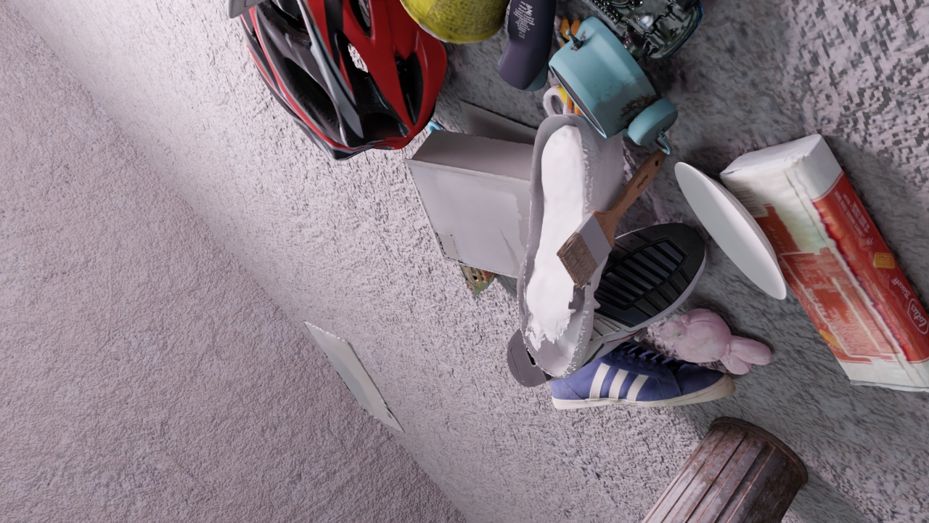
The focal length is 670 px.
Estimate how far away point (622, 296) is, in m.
0.651
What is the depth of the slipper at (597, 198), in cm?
60.7
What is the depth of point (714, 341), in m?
0.655
